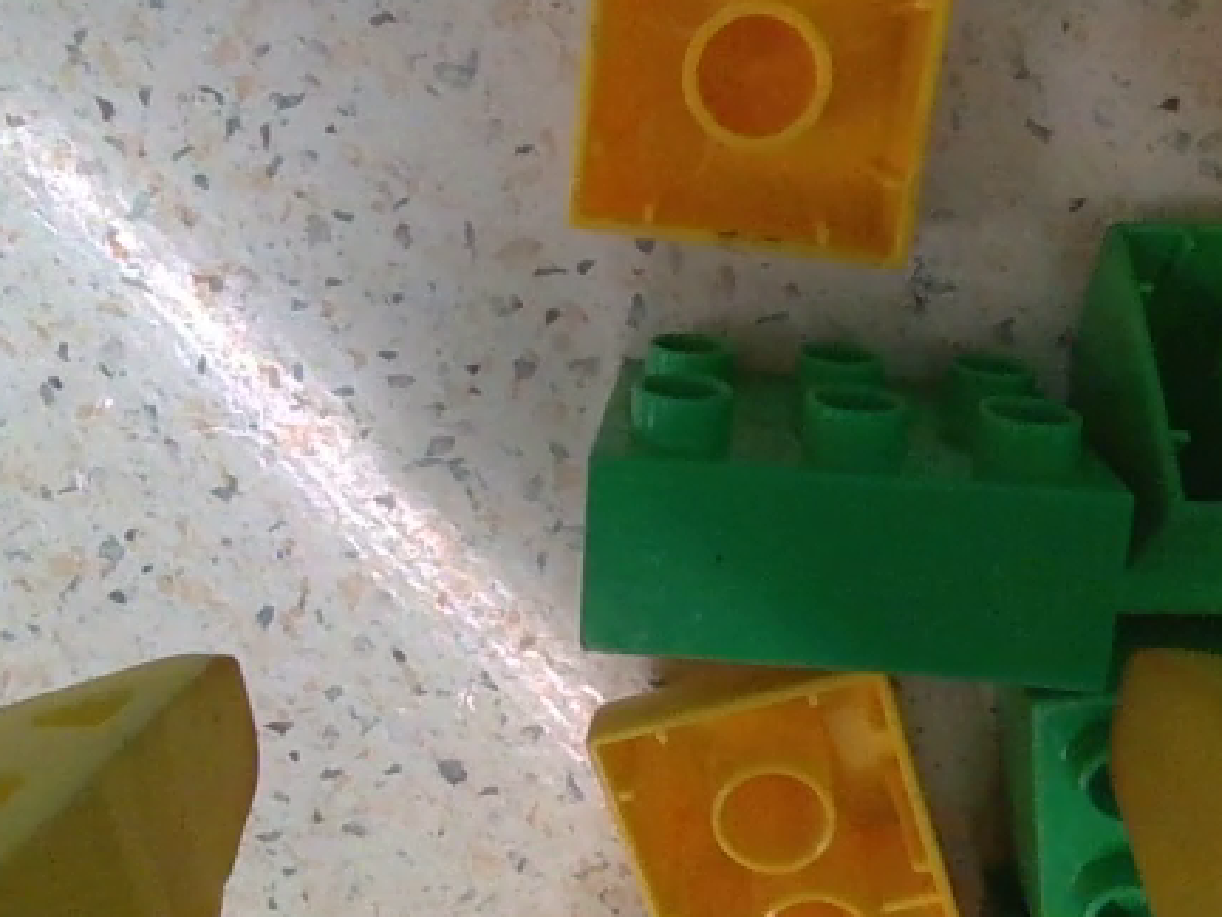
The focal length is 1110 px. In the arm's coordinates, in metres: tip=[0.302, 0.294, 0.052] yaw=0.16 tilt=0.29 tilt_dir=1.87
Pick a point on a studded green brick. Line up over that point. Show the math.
Studded green brick: pixel (852, 513)
Where the gripper would land: (682, 661)
Gap right in the image ≈ 0.015 m
Gap up in the image ≈ 0.015 m
Image right, in the arm's axes = (cos(yaw), sin(yaw)) = (cos(0.16), sin(0.16)) = (0.987, 0.159)
Image up, in the arm's axes = (-sin(yaw), cos(yaw)) = (-0.159, 0.987)
Move = gap right × image right + gap up × image up = 0.015 × (0.987, 0.159) + 0.015 × (-0.159, 0.987) = (0.012, 0.017) m
New position = tip + move = (0.302, 0.294) + (0.012, 0.017) = (0.314, 0.311) m
Distance to move = √(0.012² + 0.017²) = 0.021 m
Lined up before moving (within 0.02 m)? 0.021 ≥ 0.02, so no
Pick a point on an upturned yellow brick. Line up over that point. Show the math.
Upturned yellow brick: pixel (759, 66)
Where the gripper would land: (682, 661)
Gap right in the image ≈ 0.008 m
Gap up in the image ≈ 0.053 m
Image right, in the arm's axes = (cos(yaw), sin(yaw)) = (cos(0.16), sin(0.16)) = (0.987, 0.159)
Image up, in the arm's axes = (-sin(yaw), cos(yaw)) = (-0.159, 0.987)
Move = gap right × image right + gap up × image up = 0.008 × (0.987, 0.159) + 0.053 × (-0.159, 0.987) = (-0.001, 0.054) m
New position = tip + move = (0.302, 0.294) + (-0.001, 0.054) = (0.301, 0.348) m
Distance to move = √((-0.001)² + 0.054²) = 0.054 m
Lined up before moving (within 0.02 m)? 0.054 ≥ 0.02, so no
